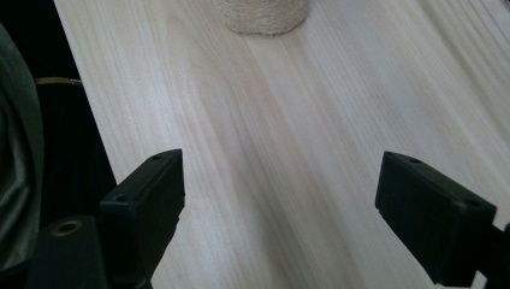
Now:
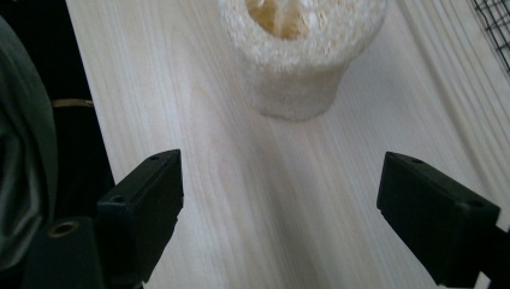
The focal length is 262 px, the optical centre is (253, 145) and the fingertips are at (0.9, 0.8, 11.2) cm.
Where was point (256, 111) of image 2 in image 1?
[232, 30]
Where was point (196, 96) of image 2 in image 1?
[172, 26]
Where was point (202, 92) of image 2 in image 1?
[178, 20]
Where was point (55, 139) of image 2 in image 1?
[40, 113]
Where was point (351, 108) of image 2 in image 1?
[329, 20]
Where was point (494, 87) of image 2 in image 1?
out of view
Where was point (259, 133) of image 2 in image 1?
[239, 56]
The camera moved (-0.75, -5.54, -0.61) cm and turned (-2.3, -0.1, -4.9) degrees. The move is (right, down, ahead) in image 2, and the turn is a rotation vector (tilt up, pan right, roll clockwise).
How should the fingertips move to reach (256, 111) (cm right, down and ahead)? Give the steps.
In image 1: (232, 30)
Lens distortion: small
Corrected for the turn = (232, 30) rotated by (2.3, 0.1, 4.9) degrees = (243, 16)
Parallax in y = 16 − 111 = -95 px
Pixels from centre = 16 − 145 = -129 px
Depth = (focal length × move down − pixels from centre × move ahead) / parallax = (262 × (-5.54) − (-129) × (-0.61)) / (-95) = (-1451.48 − 78.69) / (-95) = -1530.17 / (-95) = 16.1 cm
Right of the camera = (x − centre x) × depth / focal length = (256 − 253) × 16.1 / 262 = 0.2 cm
Down from the camera = (y − centre y) × depth / focal length = (111 − 145) × 16.1 / 262 = -2.1 cm
From the fingertips = (right, down, depth) − fingertips = (0.2, -2.1, 16.1) − (0.9, 0.8, 11.2) = (-0.7, -2.9, 4.9) cm
Between the fingers? no
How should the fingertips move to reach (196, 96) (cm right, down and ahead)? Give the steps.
In image 1: (172, 26)
Lens distortion: small
Corrected for the turn = (172, 26) rotated by (2.3, 0.1, 4.9) degrees = (182, 6)
Parallax in y = 6 − 96 = -90 px
Pixels from centre = 6 − 145 = -139 px
Depth = (focal length × move down − pixels from centre × move ahead) / parallax = (262 × (-5.54) − (-139) × (-0.61)) / (-90) = (-1451.48 − 84.79) / (-90) = -1536.27 / (-90) = 17.1 cm
Right of the camera = (x − centre x) × depth / focal length = (196 − 253) × 17.1 / 262 = -3.7 cm
Down from the camera = (y − centre y) × depth / focal length = (96 − 145) × 17.1 / 262 = -3.2 cm
From the fingertips = (right, down, depth) − fingertips = (-3.7, -3.2, 17.1) − (0.9, 0.8, 11.2) = (-4.6, -4.0, 5.9) cm
Between the fingers? no
